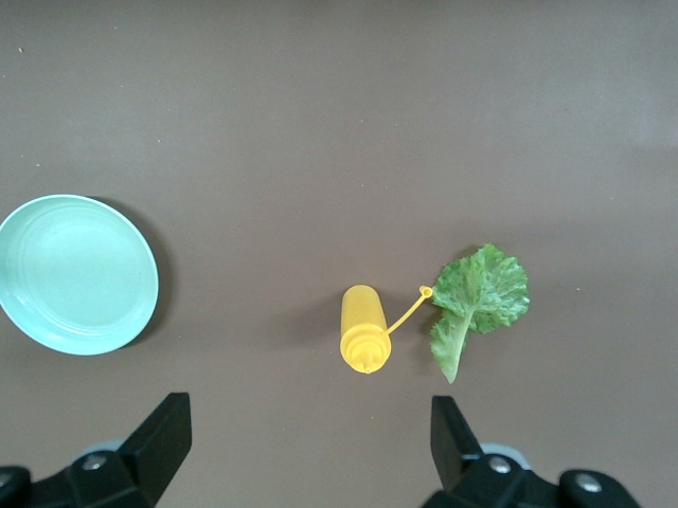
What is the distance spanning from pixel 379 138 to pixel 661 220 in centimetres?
36.3

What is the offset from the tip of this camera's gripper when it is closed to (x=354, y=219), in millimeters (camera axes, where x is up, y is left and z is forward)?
(104, -26, 335)

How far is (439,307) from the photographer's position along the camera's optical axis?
523 mm

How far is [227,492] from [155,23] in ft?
2.007

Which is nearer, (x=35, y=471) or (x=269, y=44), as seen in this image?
(x=269, y=44)

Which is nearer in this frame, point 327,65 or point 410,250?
point 327,65

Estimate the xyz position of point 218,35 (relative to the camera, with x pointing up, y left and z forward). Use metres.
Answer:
(0.247, 0.138, 0.456)

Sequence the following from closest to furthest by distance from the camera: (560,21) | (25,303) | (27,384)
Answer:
1. (560,21)
2. (25,303)
3. (27,384)

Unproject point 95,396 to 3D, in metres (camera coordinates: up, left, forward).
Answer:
(-0.190, 0.331, 0.547)

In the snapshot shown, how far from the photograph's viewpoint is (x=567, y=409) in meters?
0.553

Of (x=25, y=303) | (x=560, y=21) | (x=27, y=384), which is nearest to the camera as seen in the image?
(x=560, y=21)

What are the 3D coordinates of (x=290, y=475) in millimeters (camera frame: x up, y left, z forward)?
(-310, 72, 573)

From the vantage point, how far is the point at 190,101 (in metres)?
0.470

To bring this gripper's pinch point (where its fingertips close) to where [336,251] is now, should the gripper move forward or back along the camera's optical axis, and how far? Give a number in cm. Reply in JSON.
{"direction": "forward", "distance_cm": 34.3}

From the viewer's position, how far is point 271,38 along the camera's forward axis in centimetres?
45.6

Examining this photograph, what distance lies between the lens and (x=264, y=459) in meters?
0.568

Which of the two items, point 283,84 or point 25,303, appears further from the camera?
point 25,303

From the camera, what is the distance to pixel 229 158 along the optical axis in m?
0.483

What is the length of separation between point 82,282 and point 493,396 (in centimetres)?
55.2

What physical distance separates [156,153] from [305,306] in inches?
10.09

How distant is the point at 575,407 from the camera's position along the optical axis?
553 millimetres

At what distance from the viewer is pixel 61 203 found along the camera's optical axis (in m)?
0.476

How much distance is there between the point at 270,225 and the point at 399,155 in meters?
0.176

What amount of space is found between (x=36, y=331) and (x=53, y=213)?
5.95 inches

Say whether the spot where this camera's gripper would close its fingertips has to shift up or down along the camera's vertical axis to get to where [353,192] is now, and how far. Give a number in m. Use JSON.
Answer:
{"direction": "up", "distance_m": 0.136}

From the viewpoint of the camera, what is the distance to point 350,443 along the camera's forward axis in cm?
56.3

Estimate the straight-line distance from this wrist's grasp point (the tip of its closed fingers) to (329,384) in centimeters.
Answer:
39.7
